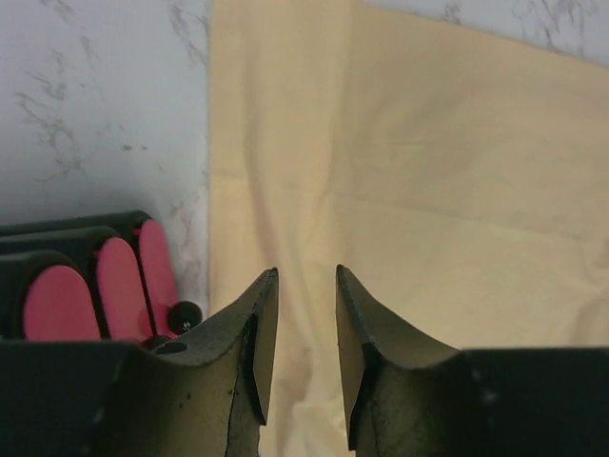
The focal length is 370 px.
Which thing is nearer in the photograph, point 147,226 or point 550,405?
point 550,405

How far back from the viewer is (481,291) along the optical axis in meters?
0.361

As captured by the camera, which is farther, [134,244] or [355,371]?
[134,244]

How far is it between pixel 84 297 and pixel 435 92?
304mm

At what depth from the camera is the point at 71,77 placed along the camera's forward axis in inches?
12.23

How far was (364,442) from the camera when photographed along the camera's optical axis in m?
0.083

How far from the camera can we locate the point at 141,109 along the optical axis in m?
0.318

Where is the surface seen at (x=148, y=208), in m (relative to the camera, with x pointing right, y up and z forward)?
(-0.146, 0.019, 0.337)

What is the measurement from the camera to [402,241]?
13.72 inches

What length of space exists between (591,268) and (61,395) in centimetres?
43.7

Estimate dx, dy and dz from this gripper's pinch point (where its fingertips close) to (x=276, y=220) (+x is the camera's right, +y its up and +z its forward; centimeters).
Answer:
(-2.9, 2.7, 19.2)

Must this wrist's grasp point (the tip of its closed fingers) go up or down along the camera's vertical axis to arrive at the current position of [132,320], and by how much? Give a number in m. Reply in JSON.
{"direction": "down", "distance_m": 0.046}

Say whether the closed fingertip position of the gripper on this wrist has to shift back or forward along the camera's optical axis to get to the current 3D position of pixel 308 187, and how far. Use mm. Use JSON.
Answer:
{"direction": "forward", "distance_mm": 186}

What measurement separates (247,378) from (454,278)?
314mm

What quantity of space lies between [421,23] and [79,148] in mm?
311

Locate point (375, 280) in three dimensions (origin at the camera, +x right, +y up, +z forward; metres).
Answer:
(0.062, -0.048, 0.357)

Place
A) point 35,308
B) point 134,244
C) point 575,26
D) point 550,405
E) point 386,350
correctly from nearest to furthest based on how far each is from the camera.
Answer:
1. point 550,405
2. point 386,350
3. point 35,308
4. point 134,244
5. point 575,26

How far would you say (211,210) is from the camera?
1.112 feet

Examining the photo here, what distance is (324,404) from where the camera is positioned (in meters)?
0.384

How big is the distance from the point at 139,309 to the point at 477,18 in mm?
354

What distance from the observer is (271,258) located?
0.350m

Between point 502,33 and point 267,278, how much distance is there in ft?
1.008

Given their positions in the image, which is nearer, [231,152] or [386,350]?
[386,350]

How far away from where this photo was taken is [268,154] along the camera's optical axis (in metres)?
0.328

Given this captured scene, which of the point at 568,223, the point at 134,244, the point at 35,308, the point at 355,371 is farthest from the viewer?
the point at 568,223

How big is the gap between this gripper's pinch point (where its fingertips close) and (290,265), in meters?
0.204

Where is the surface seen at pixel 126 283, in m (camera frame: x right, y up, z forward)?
(-0.129, -0.037, 0.260)
